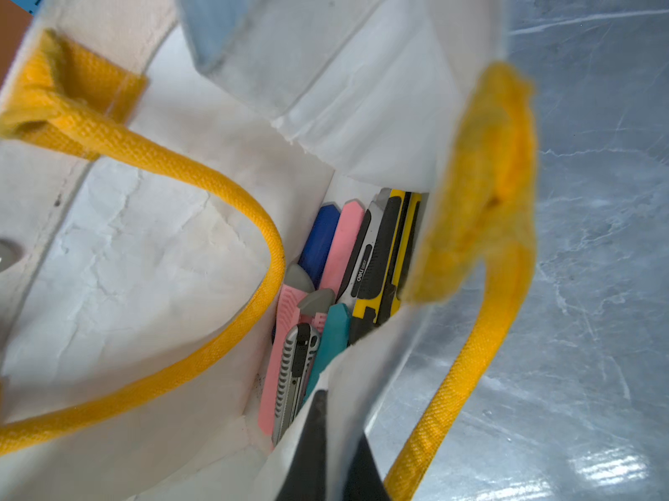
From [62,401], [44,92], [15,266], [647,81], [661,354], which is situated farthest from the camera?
[647,81]

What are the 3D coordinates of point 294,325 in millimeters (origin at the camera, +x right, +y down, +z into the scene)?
(-26, 45, 184)

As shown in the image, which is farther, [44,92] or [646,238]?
[646,238]

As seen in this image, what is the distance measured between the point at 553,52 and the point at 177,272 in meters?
0.337

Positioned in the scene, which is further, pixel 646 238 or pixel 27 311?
pixel 646 238

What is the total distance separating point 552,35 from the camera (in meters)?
0.245

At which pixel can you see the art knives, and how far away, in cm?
(346, 256), 19.0 cm

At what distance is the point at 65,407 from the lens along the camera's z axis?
0.418 feet

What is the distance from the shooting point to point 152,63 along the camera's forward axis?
0.084 metres

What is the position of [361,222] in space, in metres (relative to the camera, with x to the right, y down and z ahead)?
(0.018, -0.017, 0.186)

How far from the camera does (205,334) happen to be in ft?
0.563

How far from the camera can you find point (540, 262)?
227mm

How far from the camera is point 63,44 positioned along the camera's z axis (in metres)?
0.073

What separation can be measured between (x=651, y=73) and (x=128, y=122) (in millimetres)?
346

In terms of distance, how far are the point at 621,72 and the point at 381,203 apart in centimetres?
22.9

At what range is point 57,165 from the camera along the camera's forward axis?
0.280 ft

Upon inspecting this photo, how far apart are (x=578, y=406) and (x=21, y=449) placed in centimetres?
32.1

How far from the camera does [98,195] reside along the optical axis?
3.85 inches
